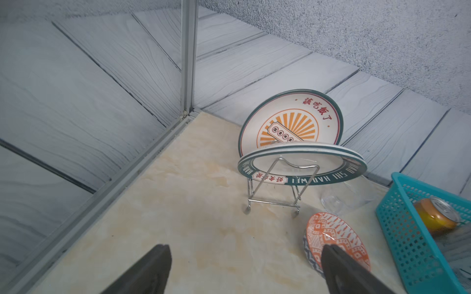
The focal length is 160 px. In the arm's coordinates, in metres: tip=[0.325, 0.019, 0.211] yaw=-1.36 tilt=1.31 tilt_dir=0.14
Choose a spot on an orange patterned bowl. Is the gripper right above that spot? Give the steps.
Orange patterned bowl: pixel (327, 230)
Going straight down, the gripper lands: below the picture
Offset right in the picture ≈ 0.225 m
Offset up in the picture ≈ 0.112 m
Picture right, in the arm's axes = (cos(yaw), sin(yaw)) = (cos(-1.36), sin(-1.36)) = (0.209, -0.978)
Picture up, in the arm's axes = (-sin(yaw), cos(yaw)) = (0.978, 0.209)
Move = offset right × picture right + offset up × picture up = 0.225 × (0.209, -0.978) + 0.112 × (0.978, 0.209) = (0.157, -0.197) m
Goal = tip + move = (0.325, 0.019) + (0.157, -0.197) = (0.482, -0.178) m
Length of the move = √(0.157² + (-0.197)²) = 0.252 m
Lined up (within 0.02 m)? 0.252 ≥ 0.02, so no
